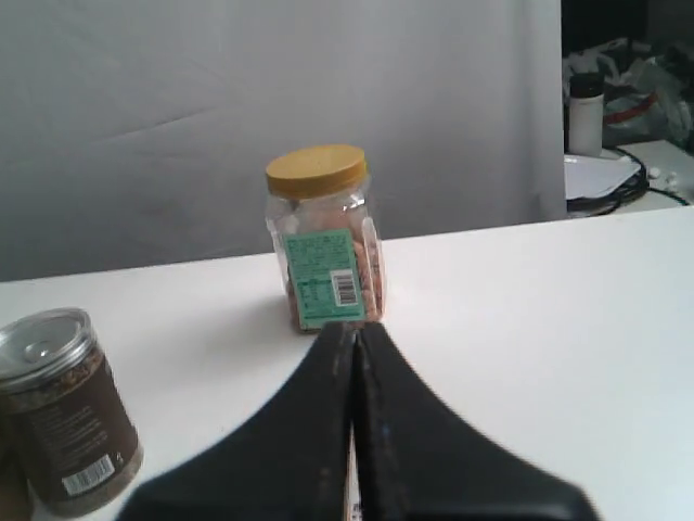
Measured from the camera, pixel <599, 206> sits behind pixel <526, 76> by 34.2cm.
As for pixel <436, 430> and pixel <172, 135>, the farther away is pixel <172, 135>.
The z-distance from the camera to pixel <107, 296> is 67.7cm.
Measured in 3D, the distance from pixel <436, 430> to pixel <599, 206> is 123.5cm.
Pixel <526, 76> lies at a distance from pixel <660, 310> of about 46.8cm.
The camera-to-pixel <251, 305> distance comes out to 60.7cm.
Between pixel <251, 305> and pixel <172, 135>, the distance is 45.9cm.
